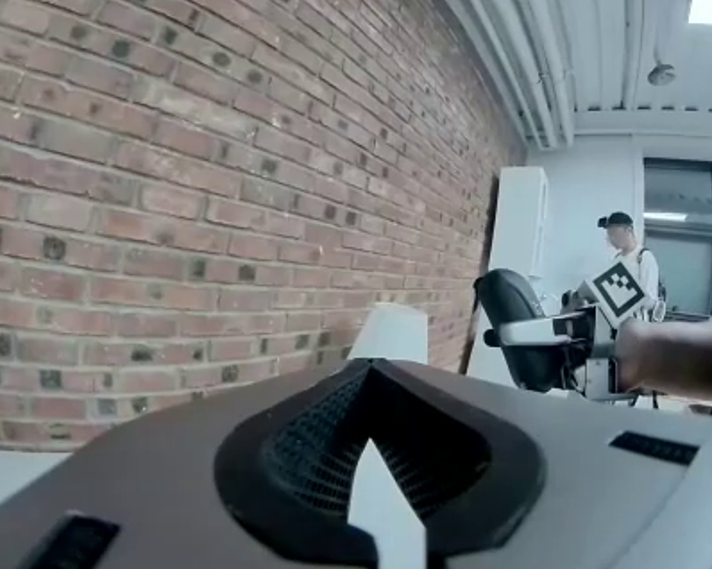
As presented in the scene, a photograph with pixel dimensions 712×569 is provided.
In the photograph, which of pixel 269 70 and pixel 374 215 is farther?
pixel 374 215

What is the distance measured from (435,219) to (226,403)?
3.758ft

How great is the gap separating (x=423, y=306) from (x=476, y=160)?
35.65 inches

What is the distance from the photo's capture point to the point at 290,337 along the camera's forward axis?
0.706 m

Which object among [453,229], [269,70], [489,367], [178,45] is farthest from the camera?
[489,367]

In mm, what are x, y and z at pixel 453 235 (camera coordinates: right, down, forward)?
(487, -233, 1277)

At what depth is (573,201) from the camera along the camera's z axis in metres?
2.042

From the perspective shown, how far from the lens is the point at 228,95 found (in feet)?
1.406

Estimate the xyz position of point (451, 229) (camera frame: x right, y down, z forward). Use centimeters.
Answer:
(46.8, -25.5, 124.9)

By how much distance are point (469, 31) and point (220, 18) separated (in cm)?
151.7

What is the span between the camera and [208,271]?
51.4 centimetres

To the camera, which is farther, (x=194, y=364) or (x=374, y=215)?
(x=374, y=215)

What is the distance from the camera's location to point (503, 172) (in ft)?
4.915

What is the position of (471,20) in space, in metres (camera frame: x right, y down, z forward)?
(0.665, -1.453, 0.980)

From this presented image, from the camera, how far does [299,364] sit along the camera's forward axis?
749mm

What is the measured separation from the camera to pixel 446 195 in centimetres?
114.6

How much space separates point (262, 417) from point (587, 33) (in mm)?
2561

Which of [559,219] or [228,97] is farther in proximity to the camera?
[559,219]

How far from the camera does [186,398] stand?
539 millimetres

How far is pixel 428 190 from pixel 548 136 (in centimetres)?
191.6

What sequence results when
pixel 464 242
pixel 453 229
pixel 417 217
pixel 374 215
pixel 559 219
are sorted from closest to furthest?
pixel 374 215
pixel 417 217
pixel 453 229
pixel 464 242
pixel 559 219

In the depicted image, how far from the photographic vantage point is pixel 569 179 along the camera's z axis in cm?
205.0

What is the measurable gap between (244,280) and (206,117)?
0.348 meters
